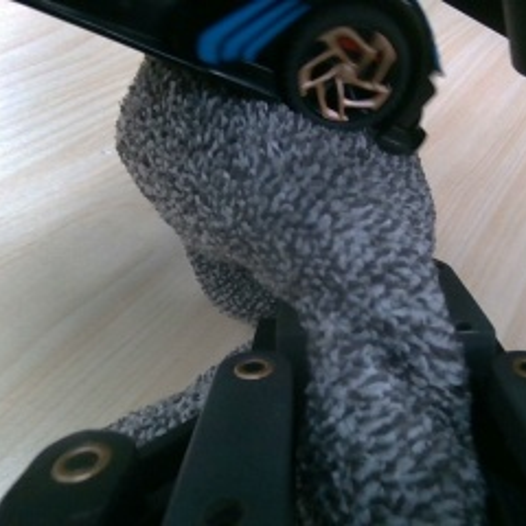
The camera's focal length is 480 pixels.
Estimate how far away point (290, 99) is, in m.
0.08
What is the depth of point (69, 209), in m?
0.17
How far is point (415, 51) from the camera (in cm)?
8.0
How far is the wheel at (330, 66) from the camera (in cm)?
8.3
